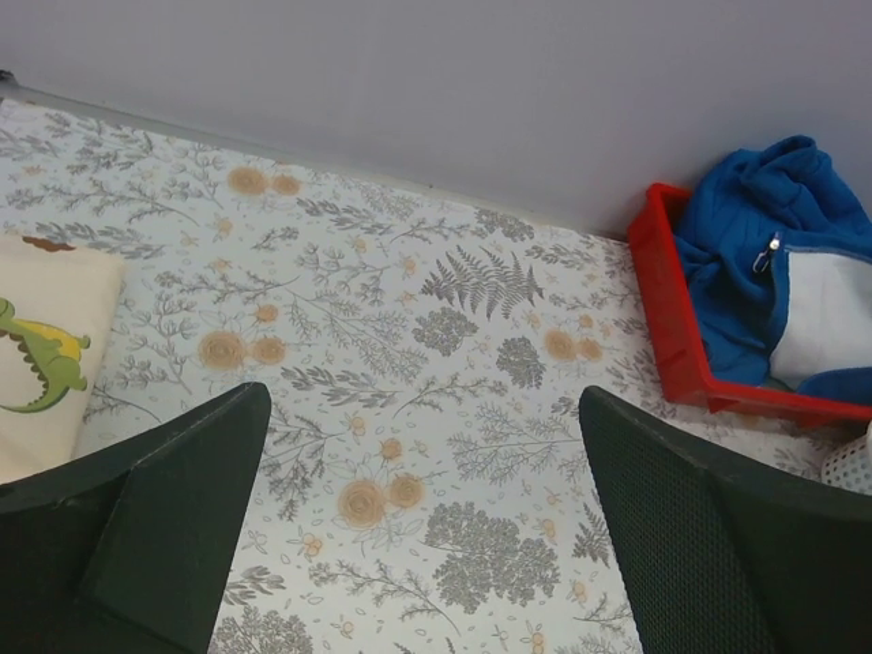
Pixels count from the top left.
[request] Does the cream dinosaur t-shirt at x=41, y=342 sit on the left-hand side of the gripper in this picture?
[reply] Yes
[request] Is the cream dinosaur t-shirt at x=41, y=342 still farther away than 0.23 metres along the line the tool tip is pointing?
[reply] No
